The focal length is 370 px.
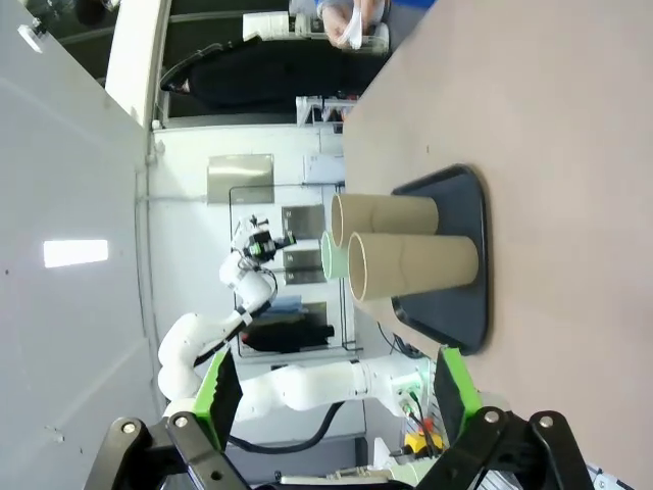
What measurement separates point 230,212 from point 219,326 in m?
3.320

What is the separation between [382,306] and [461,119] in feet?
1.659

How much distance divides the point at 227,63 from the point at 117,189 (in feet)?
6.027

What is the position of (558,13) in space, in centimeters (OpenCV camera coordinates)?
(21.6, -23.1, 25.2)

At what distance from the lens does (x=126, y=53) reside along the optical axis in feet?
11.393

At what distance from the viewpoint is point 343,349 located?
4.372m

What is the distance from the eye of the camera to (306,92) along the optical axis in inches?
90.42

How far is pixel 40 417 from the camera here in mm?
1560

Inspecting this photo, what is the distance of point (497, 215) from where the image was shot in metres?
0.414

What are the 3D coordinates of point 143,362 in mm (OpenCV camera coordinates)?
(-2009, 1146, 3460)

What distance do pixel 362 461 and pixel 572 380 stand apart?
4996mm

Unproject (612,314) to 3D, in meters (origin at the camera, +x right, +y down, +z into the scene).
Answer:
(0.237, 0.051, 0.247)

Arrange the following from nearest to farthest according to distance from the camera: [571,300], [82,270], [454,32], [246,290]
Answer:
[571,300]
[454,32]
[246,290]
[82,270]

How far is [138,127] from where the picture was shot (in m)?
3.575

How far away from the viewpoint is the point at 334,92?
2356 millimetres

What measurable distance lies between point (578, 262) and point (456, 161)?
256 mm

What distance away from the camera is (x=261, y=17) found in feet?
9.455

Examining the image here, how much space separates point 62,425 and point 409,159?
257.4cm

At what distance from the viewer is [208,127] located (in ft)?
13.606

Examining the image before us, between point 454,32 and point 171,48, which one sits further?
point 171,48

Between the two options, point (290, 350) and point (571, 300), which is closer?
point (571, 300)

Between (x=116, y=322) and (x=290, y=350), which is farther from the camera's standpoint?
(x=290, y=350)

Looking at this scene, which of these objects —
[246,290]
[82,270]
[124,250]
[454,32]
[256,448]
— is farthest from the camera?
[124,250]
